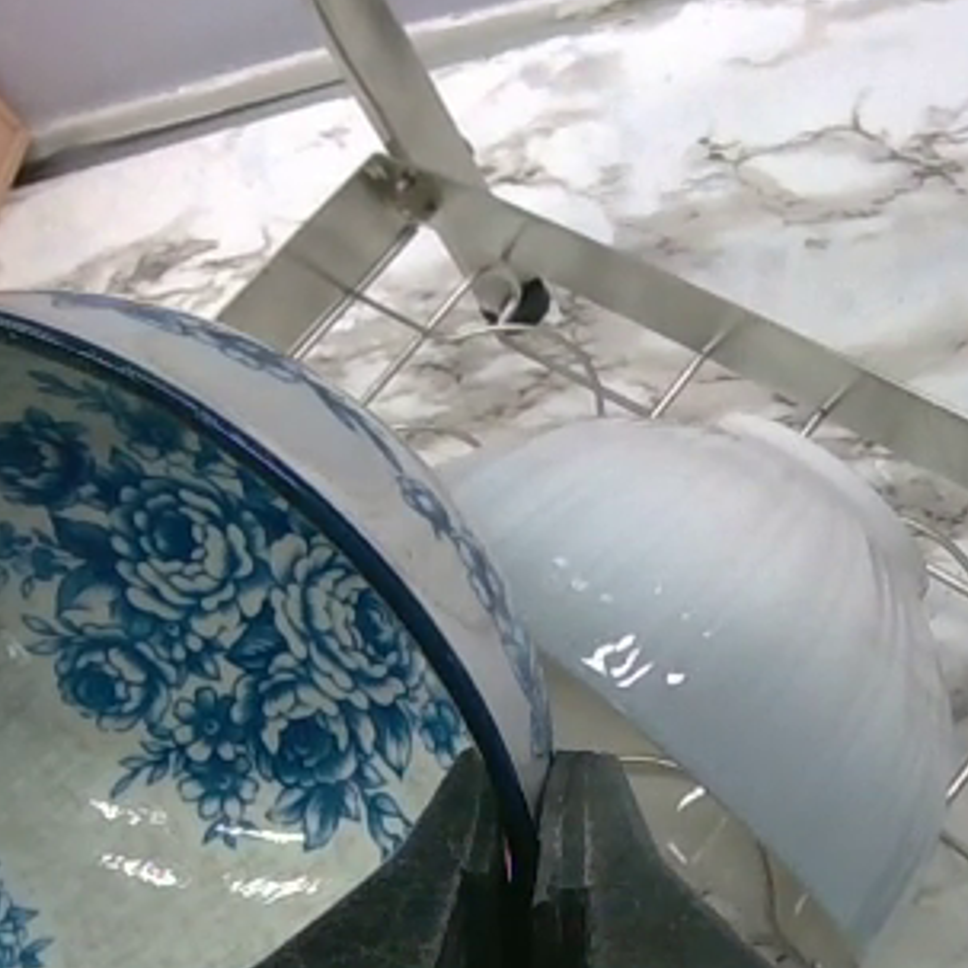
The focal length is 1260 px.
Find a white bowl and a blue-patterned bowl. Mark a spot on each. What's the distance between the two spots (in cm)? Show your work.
White bowl: at (720, 579), depth ~ 18.6 cm
Blue-patterned bowl: at (71, 643), depth ~ 18.0 cm
Gap in the image plane ~ 9.4 cm
Depth gap = 18.6 - 18.0 = 0.6 cm
Straight-line distance = sqrt(gap in the image plane**2 + depth gap**2) = sqrt(9.4**2 + 0.6**2) = 9.4 cm
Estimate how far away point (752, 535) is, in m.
0.191
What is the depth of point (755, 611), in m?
0.185
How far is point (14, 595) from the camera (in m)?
0.176
